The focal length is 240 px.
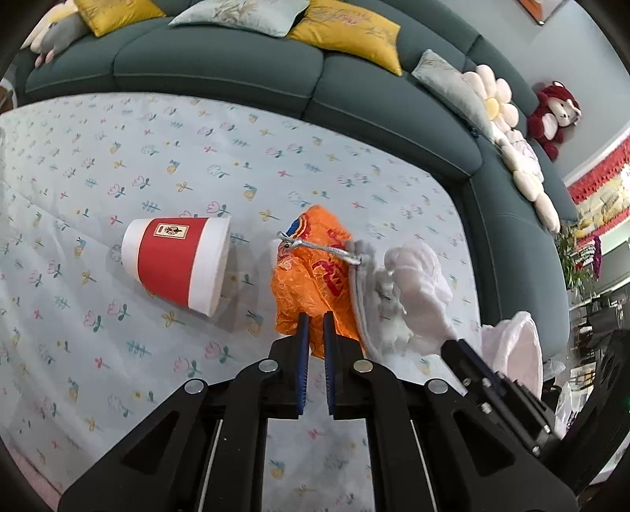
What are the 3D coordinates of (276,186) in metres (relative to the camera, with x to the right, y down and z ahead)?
(-0.045, -0.079, 0.265)

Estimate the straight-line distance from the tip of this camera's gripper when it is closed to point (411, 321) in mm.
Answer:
84

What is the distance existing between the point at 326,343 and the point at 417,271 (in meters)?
0.096

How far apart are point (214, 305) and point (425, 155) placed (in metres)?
0.857

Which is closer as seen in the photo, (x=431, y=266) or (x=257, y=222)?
(x=431, y=266)

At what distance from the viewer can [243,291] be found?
0.680 feet

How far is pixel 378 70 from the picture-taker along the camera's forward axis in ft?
2.128

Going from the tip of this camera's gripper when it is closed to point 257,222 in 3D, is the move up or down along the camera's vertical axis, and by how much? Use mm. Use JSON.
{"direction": "up", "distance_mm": 69}

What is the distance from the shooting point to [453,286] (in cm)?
30.6

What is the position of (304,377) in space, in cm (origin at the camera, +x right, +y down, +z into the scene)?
(-0.4, 4.4, 8.2)

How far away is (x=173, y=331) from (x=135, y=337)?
36mm

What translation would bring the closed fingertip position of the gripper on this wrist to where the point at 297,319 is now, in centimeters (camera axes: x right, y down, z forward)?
(-1.0, 0.0, 0.2)

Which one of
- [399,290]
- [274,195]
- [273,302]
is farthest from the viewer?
[274,195]

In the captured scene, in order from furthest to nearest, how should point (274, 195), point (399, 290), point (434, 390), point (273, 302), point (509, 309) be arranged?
point (509, 309) → point (274, 195) → point (273, 302) → point (399, 290) → point (434, 390)

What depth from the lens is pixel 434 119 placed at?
68.1cm

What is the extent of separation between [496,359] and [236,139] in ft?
1.582

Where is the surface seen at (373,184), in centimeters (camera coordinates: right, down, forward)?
(8.2, -10.1, 32.6)

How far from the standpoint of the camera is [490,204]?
2.302 feet

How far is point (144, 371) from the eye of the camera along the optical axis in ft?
0.478

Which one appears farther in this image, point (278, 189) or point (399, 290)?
point (278, 189)

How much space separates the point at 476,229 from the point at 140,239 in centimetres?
94.3

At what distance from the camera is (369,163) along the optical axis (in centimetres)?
34.4

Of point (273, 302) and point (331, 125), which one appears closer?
point (273, 302)

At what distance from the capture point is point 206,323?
0.184 meters

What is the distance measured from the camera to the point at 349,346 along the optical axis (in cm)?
9.5

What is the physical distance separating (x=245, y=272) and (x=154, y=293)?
0.086 m

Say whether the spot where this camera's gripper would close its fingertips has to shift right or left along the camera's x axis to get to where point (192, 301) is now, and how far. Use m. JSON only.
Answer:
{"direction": "left", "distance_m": 0.092}
